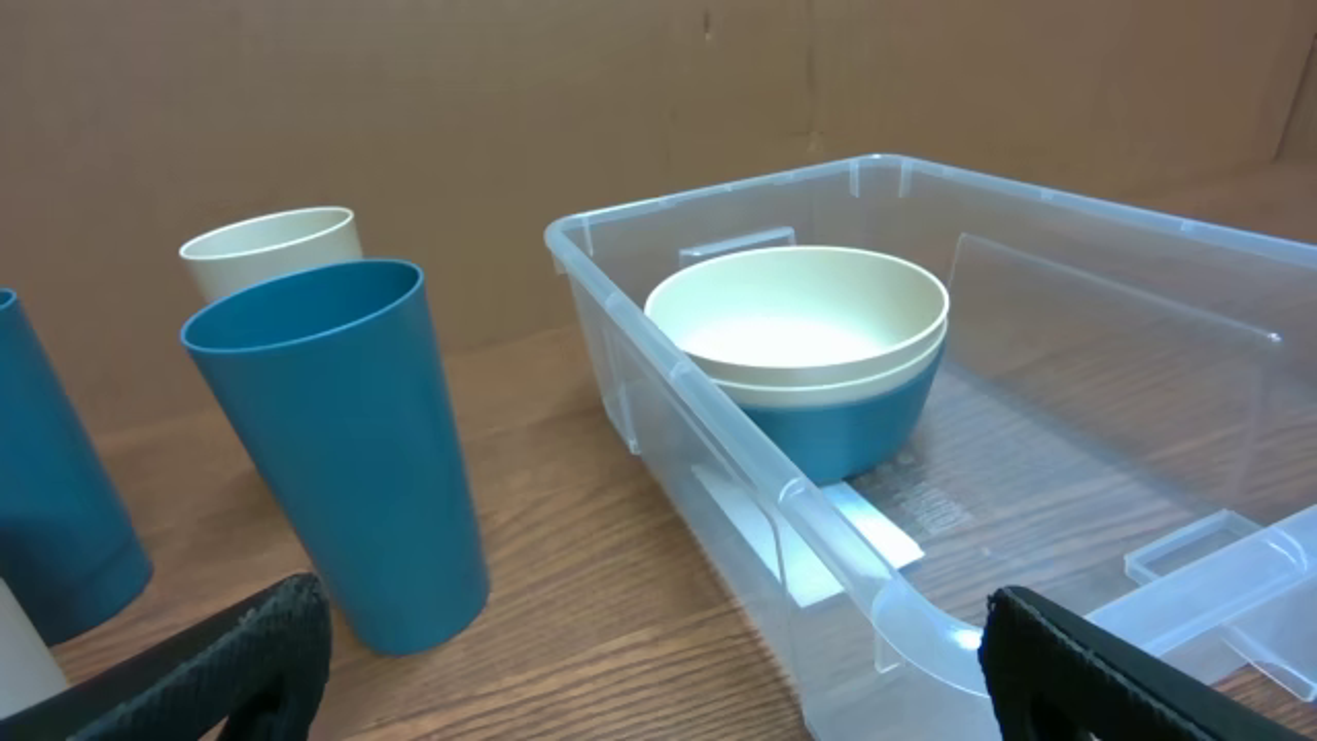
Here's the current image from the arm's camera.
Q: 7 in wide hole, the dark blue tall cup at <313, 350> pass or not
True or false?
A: true
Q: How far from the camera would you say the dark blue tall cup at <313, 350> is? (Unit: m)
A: 0.230
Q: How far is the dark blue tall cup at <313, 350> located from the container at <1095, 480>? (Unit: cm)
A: 38.5
